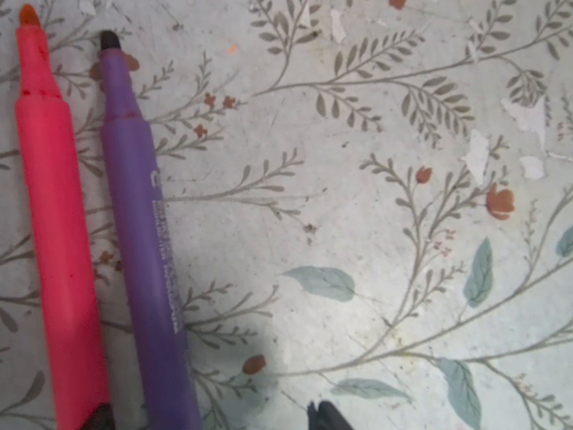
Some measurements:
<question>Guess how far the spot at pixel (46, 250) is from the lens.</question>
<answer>Depth: 8.2 cm.</answer>
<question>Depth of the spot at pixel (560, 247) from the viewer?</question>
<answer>15.5 cm.</answer>
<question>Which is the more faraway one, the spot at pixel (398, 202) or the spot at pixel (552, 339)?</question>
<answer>the spot at pixel (552, 339)</answer>
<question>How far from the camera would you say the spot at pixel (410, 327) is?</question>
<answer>The spot at pixel (410, 327) sits about 13.3 cm away.</answer>
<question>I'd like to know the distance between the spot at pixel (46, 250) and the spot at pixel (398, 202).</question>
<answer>It comes to 11.6 cm.</answer>
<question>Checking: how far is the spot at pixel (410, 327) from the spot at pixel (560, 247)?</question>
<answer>My estimate is 6.8 cm.</answer>
